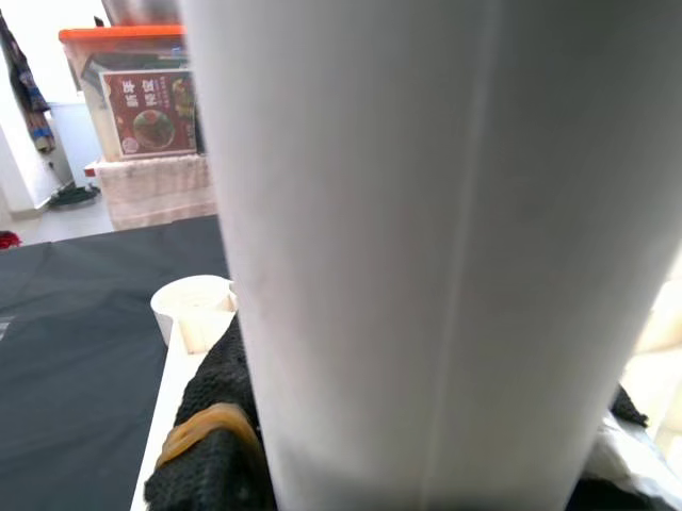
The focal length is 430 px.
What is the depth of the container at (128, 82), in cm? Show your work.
Real size ≈ 27.4 cm
Edge pixels: (123, 27), (135, 156)
Size in the image = √((135 - 123)² + (156 - 27)²) = 130 px
Depth = focal length × real size / size in the image = 430 × 27.4 / 130 = 90.6 cm
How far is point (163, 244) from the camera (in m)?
0.50
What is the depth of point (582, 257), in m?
0.05
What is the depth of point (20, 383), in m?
0.28
